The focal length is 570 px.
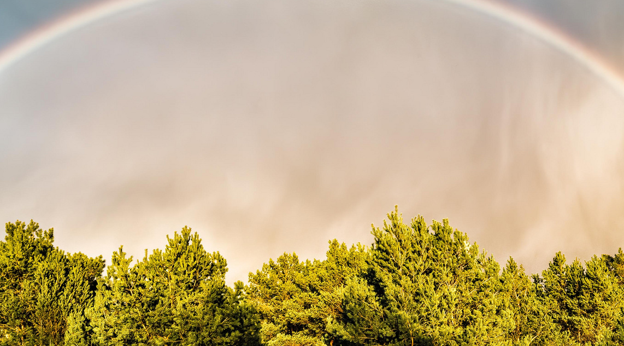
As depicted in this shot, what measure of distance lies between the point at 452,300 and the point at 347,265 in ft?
62.2

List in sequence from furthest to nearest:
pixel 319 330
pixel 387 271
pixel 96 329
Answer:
pixel 319 330
pixel 387 271
pixel 96 329

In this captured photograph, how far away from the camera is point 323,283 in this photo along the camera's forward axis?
1527 inches

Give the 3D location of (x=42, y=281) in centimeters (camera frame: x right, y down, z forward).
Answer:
(-1043, 426, 2213)

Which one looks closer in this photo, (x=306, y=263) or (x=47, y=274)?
(x=47, y=274)

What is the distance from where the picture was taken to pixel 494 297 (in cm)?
2178

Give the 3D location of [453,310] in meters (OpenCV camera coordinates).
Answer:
(5.32, 5.20, 20.85)

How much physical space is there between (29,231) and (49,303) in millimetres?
3428

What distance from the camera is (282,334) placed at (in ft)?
117

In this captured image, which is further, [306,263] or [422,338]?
[306,263]

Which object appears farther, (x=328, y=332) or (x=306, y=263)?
(x=306, y=263)

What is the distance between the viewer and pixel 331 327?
22.5 meters

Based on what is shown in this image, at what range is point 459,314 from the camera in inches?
830

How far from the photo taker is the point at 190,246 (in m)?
20.2

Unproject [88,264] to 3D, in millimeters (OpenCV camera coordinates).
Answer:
(-10186, 4237, 26046)

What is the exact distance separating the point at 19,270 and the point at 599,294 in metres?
34.6

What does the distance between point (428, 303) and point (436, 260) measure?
215 cm

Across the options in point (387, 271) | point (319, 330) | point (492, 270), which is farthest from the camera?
point (319, 330)

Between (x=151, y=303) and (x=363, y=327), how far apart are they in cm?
778

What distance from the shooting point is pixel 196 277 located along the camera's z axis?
19921mm

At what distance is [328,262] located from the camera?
4009 centimetres

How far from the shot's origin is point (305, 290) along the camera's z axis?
3961cm

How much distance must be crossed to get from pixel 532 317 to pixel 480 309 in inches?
371
